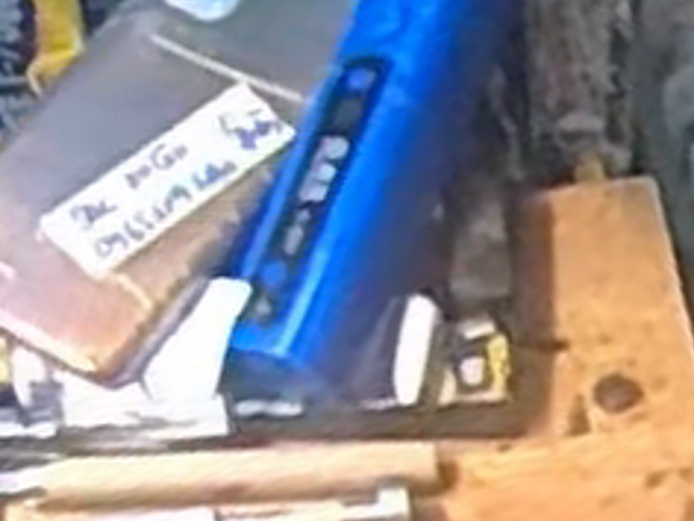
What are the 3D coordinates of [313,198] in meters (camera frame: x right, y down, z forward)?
(-0.009, -0.016, 0.554)

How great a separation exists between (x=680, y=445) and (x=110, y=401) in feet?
0.472

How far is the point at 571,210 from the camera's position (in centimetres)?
60.7

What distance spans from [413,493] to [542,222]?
9.9cm

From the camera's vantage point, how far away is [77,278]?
55.7 centimetres

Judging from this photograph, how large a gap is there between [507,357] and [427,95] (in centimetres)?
7.2

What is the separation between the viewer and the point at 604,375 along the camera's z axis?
57.1 cm

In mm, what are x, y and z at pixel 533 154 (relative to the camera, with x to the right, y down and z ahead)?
(53, -30, 625)

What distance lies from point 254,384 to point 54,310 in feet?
0.178

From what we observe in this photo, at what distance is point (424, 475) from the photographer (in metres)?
0.545

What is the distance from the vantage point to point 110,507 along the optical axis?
54.6 centimetres

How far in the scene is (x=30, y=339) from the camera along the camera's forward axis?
54.9 centimetres

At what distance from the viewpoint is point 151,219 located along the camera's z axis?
568mm

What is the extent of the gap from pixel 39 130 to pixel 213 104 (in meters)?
0.047

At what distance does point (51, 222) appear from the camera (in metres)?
0.564

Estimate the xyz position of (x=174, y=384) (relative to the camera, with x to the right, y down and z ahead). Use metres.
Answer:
(-0.043, 0.031, 0.548)

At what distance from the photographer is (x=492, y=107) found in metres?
0.619
